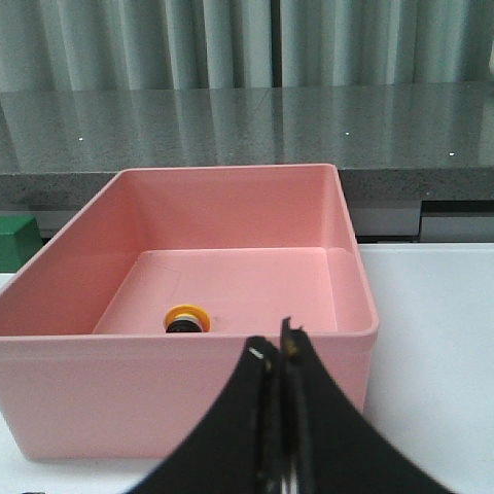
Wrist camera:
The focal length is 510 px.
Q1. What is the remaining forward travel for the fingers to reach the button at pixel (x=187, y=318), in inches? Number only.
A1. 10.4

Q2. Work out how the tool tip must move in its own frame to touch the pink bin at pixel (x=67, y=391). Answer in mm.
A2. 123 to the left, 122 down and 152 forward

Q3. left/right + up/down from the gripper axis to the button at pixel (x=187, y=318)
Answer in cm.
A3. 7.1 to the left and 13.7 down

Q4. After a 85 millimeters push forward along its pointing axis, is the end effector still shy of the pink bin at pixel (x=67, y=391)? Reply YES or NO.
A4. YES.

